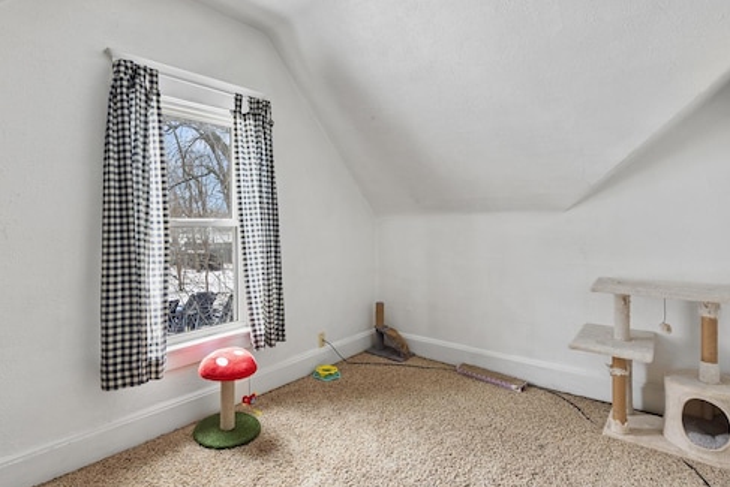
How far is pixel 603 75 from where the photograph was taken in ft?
6.77

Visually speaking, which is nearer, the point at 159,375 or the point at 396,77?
the point at 159,375

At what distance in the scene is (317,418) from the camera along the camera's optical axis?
7.68 feet

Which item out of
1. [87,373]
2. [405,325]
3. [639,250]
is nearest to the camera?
[87,373]

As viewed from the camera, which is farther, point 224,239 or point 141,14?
point 224,239

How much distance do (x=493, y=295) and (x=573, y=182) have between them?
3.08 ft

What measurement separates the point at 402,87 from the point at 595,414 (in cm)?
213

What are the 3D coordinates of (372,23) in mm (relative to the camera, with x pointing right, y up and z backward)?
(30, 1153, -2196)

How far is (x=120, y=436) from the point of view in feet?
6.29

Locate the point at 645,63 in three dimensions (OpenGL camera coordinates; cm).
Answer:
(122, 80, -198)

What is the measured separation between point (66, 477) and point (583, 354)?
284 centimetres

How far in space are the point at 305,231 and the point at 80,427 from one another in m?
1.70

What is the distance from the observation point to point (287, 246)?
280 centimetres

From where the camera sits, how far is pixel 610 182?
261cm

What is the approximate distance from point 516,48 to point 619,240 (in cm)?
131

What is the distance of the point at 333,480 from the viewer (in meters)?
1.80

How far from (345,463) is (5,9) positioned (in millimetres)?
2384

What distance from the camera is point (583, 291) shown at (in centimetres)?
276

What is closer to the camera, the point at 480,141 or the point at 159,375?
the point at 159,375

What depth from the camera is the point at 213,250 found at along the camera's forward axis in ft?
8.05

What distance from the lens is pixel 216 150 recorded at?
8.04 ft

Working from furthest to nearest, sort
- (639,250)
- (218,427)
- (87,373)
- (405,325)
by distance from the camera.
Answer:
1. (405,325)
2. (639,250)
3. (218,427)
4. (87,373)

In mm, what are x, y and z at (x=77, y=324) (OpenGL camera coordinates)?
(-1295, -364, -1772)
